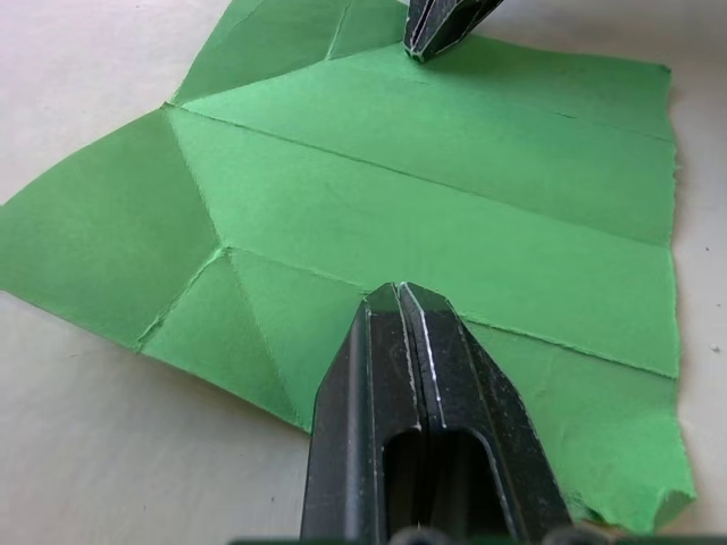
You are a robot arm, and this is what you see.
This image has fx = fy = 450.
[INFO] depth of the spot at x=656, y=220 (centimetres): 12
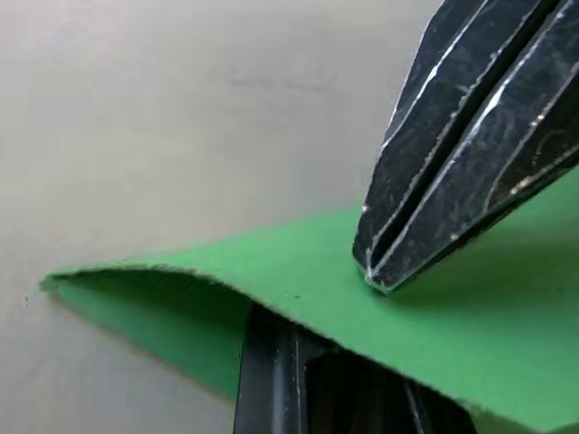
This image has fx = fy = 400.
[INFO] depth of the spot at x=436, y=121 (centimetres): 7
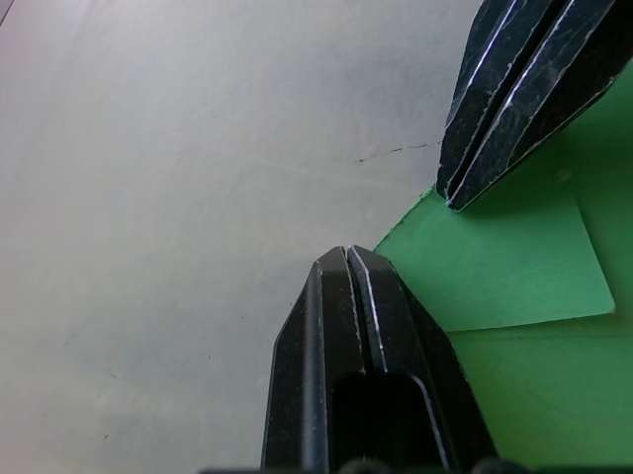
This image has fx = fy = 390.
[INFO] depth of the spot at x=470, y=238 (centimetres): 9
